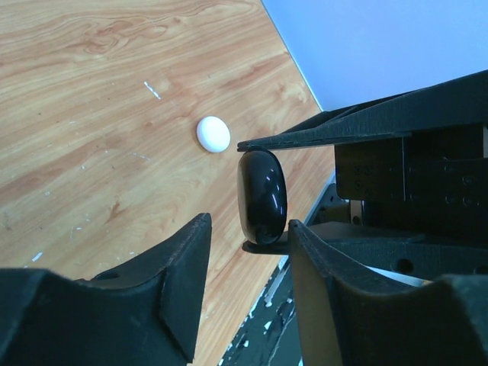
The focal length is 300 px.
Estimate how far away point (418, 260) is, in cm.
14.2
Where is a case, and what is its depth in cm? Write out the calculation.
Position in the image: (261, 196)
Edge pixels: (259, 150), (265, 243)
Span in the image = √((265 - 259)² + (243 - 150)²) = 93 px
Actual span ≈ 4.5 cm
Depth = focal length × actual span / span in the image = 300 × 4.5 / 93 = 14.5 cm
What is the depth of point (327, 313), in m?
0.07
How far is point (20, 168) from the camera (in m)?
0.25
